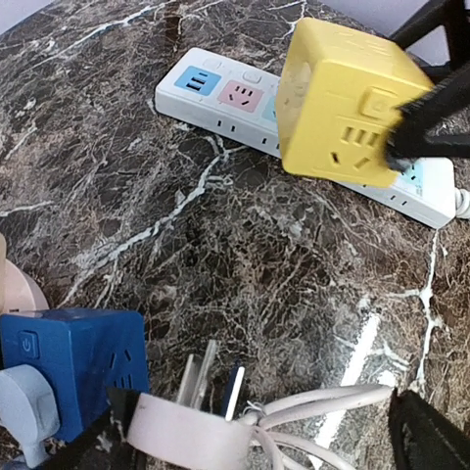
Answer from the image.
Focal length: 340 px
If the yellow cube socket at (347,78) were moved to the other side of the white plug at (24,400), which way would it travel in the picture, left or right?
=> Left.
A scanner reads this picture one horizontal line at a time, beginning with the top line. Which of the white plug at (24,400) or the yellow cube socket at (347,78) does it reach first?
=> The yellow cube socket.
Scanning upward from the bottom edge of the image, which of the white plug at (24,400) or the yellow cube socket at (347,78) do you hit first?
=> The white plug.
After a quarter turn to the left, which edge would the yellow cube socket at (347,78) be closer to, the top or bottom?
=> Top.
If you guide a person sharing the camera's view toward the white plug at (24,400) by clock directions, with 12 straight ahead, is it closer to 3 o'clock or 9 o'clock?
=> 9 o'clock.
